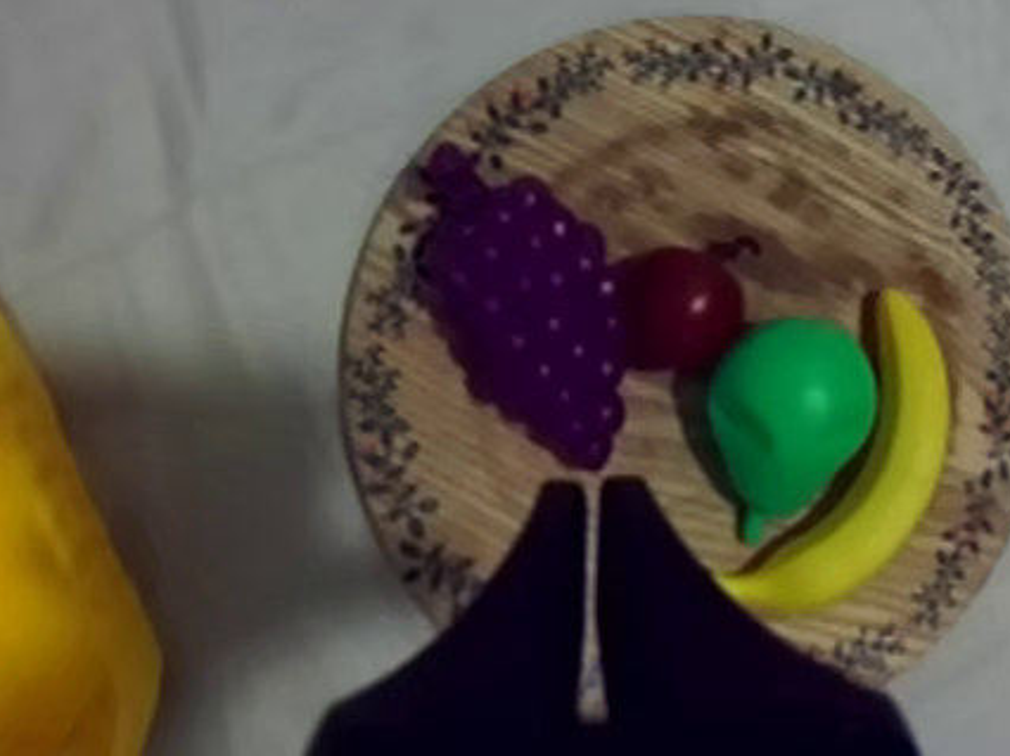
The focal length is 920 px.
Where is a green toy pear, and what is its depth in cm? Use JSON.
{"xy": [793, 411], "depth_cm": 34.2}
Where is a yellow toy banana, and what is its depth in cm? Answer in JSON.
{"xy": [887, 470], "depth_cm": 37.0}
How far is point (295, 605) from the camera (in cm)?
36.6
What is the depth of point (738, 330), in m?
0.37
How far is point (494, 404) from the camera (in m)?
0.39
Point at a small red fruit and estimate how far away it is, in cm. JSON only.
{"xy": [679, 309], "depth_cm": 35.8}
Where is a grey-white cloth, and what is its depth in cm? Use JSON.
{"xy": [129, 55], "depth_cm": 38.5}
